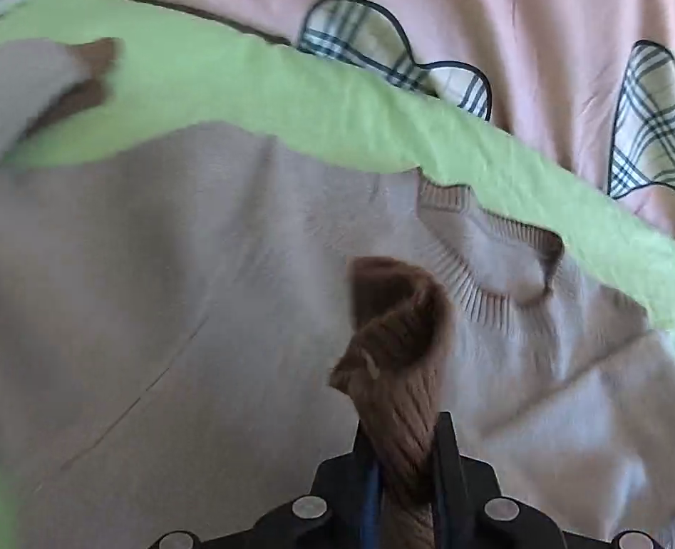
Could you estimate how far the green sheet seen at (271, 75) is from the camera? Measure in cm. Roughly is fine.
Answer:
31
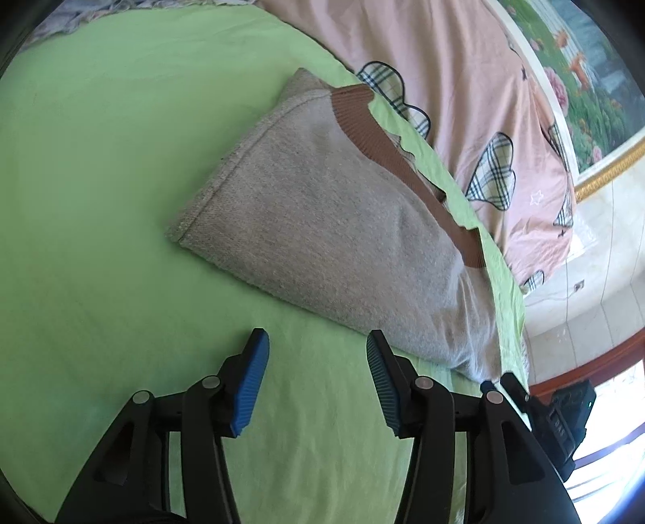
Could you estimate how far the grey sweater seen at (322, 217) is from the camera? Measure in cm. Roughly is fine.
Answer:
16
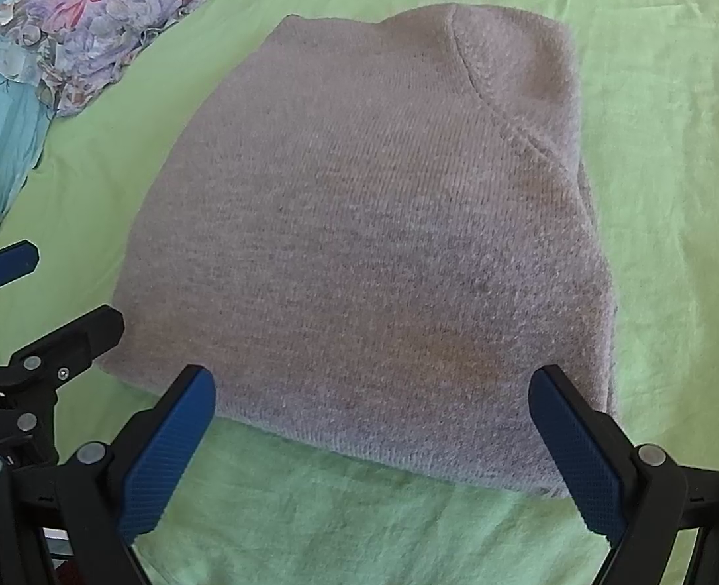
Could you estimate how far pixel (171, 447) is from the camera? Measure in cm. Roughly is fine.
Answer:
9
